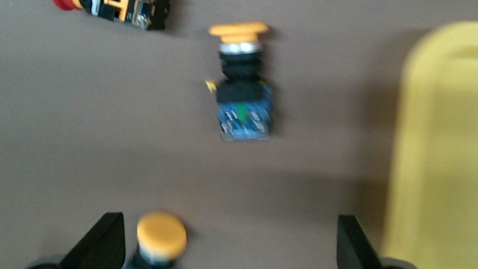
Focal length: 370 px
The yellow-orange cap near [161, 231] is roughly 3.8 cm across.
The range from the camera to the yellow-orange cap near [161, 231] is 28.6 cm.
